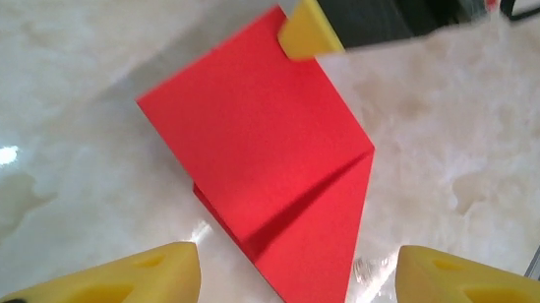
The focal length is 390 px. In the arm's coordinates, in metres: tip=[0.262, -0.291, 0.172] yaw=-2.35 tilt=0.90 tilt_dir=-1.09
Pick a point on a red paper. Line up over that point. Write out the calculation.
Red paper: pixel (274, 151)
Where the gripper would land: (204, 273)
Offset right in the image ~ 0.024 m
Offset up in the image ~ 0.061 m
Image right, in the arm's axes = (cos(yaw), sin(yaw)) = (cos(-2.35), sin(-2.35)) = (-0.703, -0.711)
Image up, in the arm's axes = (-sin(yaw), cos(yaw)) = (0.711, -0.703)
Move = offset right * image right + offset up * image up = 0.024 * (-0.703, -0.711) + 0.061 * (0.711, -0.703) = (0.026, -0.060) m
Goal = tip + move = (0.262, -0.291) + (0.026, -0.060) = (0.288, -0.351) m
Length of the move = sqrt(0.026**2 + (-0.060)**2) = 0.065 m
Lined up before moving (within 0.02 m)? 0.065 >= 0.02, so no
